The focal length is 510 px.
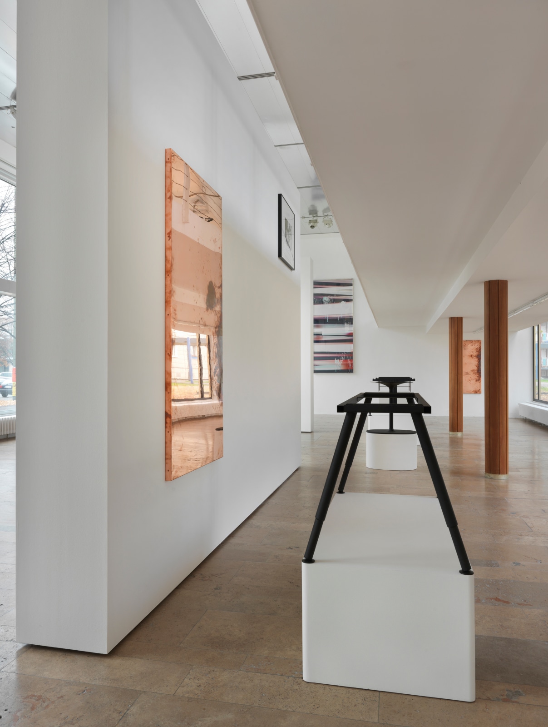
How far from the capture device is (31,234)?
241 cm

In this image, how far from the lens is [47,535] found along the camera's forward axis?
237 centimetres

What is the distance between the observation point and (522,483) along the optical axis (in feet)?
20.0

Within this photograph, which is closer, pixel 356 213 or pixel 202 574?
pixel 202 574

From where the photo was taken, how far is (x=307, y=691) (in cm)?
203

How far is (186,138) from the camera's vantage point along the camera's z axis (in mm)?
3273

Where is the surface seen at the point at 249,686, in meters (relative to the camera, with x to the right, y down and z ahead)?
(-0.10, 1.32, 2.06)

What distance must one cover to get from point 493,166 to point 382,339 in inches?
489

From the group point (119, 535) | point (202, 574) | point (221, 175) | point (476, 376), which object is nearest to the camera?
point (119, 535)

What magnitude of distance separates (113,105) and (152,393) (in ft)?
4.72

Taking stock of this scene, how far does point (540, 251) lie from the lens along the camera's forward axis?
475cm

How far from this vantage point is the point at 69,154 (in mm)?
2367

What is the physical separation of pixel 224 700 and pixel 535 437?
999cm

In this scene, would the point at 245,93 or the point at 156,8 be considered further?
the point at 245,93

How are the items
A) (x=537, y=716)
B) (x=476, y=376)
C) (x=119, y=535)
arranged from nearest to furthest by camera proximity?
(x=537, y=716) < (x=119, y=535) < (x=476, y=376)

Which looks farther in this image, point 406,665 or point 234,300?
point 234,300

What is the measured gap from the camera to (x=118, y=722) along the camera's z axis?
184cm

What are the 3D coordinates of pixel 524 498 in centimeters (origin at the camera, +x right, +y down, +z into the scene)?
(264, 142, 533)

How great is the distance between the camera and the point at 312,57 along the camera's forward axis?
7.45 feet

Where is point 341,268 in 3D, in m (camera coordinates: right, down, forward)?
(2.09, -2.94, 15.73)

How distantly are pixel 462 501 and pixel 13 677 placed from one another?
4.27 metres

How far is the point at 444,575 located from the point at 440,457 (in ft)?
20.4

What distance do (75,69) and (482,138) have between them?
228 centimetres
